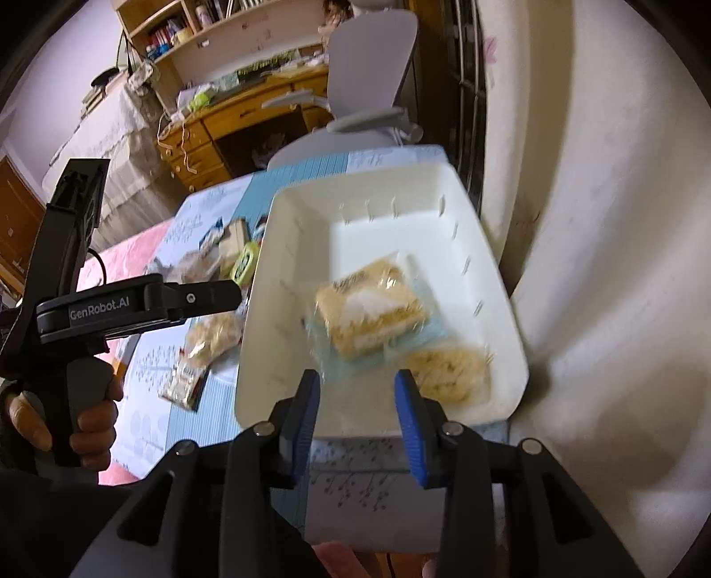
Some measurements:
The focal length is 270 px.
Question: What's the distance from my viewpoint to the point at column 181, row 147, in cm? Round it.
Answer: 105

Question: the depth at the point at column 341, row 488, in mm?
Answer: 239

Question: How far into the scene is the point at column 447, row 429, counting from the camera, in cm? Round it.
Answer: 8

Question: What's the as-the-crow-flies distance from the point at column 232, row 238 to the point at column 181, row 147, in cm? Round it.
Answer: 120

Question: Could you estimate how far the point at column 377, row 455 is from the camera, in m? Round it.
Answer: 0.25

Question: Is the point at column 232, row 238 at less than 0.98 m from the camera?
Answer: Yes.

